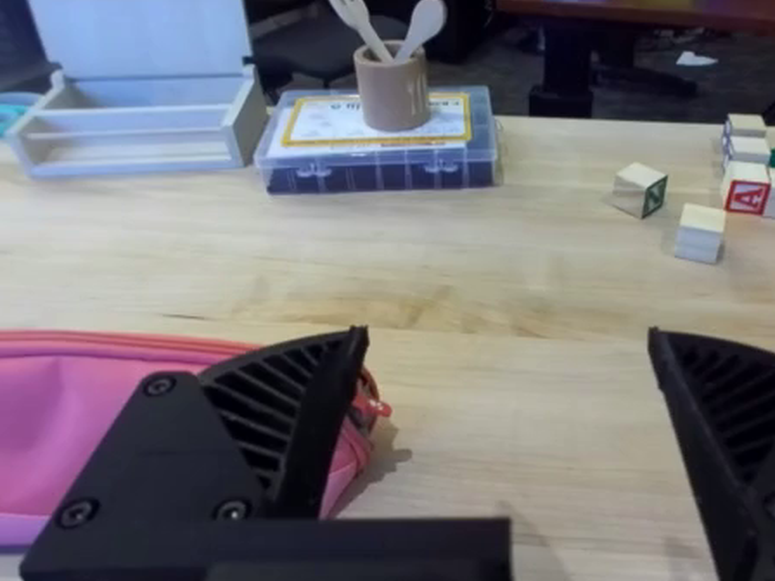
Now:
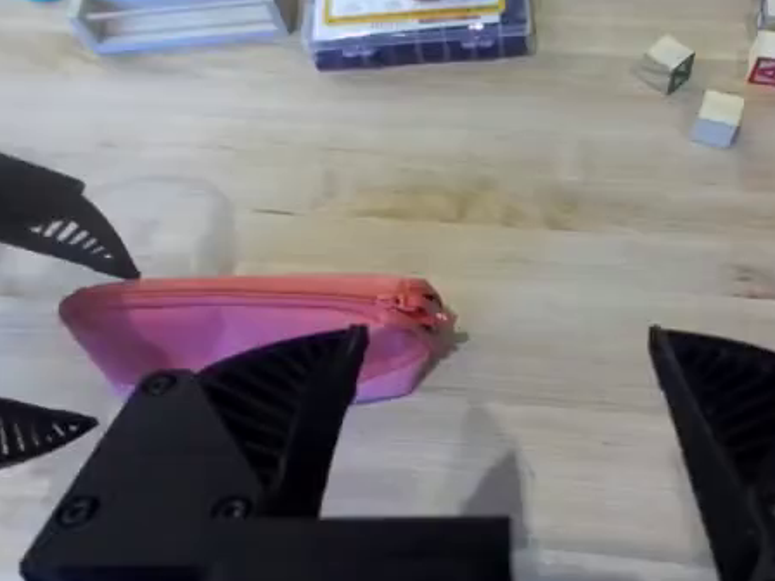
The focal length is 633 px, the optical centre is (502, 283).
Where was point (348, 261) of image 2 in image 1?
hidden
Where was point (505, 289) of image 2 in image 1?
[463, 399]
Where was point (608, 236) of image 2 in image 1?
[588, 343]
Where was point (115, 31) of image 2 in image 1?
[56, 158]
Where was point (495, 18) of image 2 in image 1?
[461, 145]
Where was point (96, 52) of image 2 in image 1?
[29, 175]
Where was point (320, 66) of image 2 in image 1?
[272, 190]
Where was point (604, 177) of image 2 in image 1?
[580, 287]
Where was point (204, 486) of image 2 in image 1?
on the gripper
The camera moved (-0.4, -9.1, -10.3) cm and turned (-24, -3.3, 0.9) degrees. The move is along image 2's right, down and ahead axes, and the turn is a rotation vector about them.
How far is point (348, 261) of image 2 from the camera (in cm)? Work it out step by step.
Match in image 1: hidden, so can't triangulate
Depth by eye ~ 47.8 cm
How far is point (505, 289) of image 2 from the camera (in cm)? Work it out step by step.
Match in image 1: (463, 399)
Lens distortion: small
Corrected for the turn = (463, 399) rotated by (24, 3.3, -0.9) degrees = (500, 130)
Shift in y = 130 - 289 = -159 px
Pixels from centre = 130 - 283 = -153 px
Depth = (focal length * move down - pixels from centre * move ahead) / shift = (633 * (-9.1) - (-153) * (-10.3)) / (-159) = (-5760.3 - 1575.9) / (-159) = -7336.2 / (-159) = 46.1 cm
